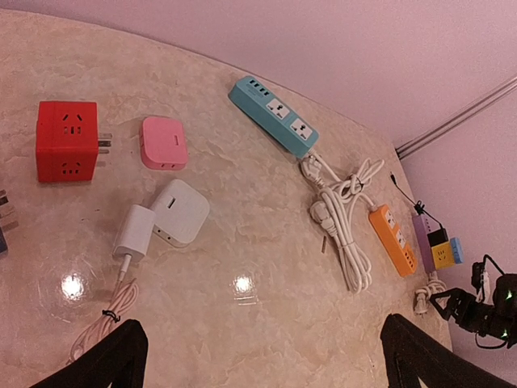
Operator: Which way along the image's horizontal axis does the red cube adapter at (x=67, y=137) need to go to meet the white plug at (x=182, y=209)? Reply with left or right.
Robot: right
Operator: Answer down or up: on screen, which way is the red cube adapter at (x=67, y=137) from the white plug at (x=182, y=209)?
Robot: up
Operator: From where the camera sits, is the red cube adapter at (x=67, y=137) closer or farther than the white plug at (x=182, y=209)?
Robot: closer
